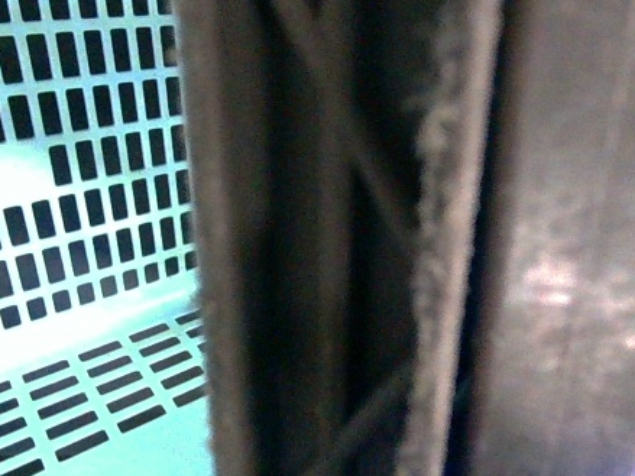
Calculate the distance from the surface at (110,120) to the surface at (97,349).
About 12.8 cm, straight-line.
Calculate the distance from the surface at (120,207) to the surface at (73,282).
About 4.8 cm, straight-line.
Calculate the distance from the surface at (12,323) to the surface at (13,99).
About 11.5 cm, straight-line.
How far is the surface at (12,323) from me, looking through this camera?
29.7 cm or so.
Distance of the surface at (97,349) from the lens?
The depth is 32.5 cm.
